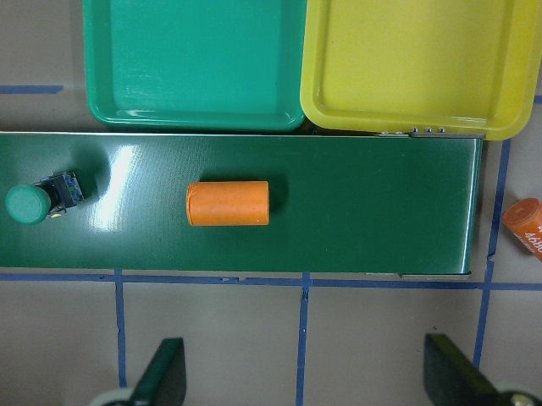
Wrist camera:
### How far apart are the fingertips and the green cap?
33.1 centimeters.

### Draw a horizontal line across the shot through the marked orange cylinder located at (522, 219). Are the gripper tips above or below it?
Below.

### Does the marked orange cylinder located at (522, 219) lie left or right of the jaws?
Right.

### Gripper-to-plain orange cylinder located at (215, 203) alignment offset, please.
6.9 centimeters left / 3.2 centimeters up.

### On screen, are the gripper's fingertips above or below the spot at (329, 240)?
Below.

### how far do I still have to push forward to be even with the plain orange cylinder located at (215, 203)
23.0 centimeters.

